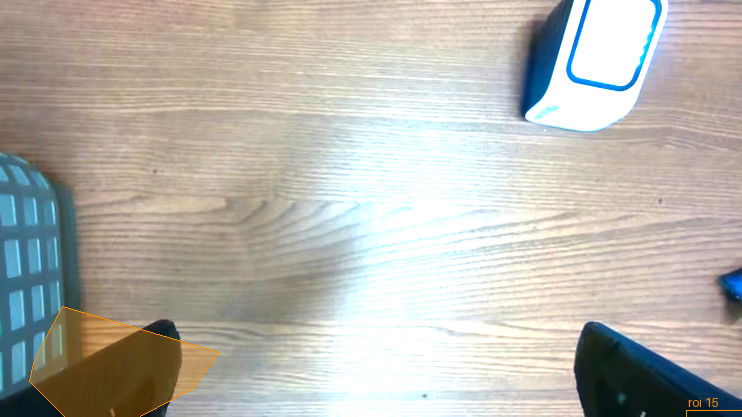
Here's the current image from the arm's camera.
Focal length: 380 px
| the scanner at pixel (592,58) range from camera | 0.344 meters |
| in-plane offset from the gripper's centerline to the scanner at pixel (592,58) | Right by 0.201 meters / up by 0.046 meters |
